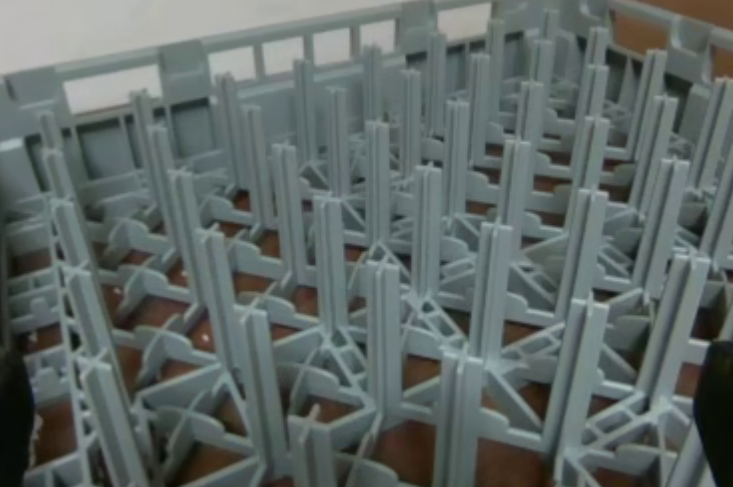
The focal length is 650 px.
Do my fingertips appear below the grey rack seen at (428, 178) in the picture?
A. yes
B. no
A. yes
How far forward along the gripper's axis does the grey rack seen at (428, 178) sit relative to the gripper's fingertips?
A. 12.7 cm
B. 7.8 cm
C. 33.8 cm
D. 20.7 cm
D. 20.7 cm
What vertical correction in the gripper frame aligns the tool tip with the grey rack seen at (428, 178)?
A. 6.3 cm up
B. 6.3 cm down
B. 6.3 cm down
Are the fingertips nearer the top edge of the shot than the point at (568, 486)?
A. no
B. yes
B. yes
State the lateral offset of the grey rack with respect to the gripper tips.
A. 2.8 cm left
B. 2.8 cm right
B. 2.8 cm right
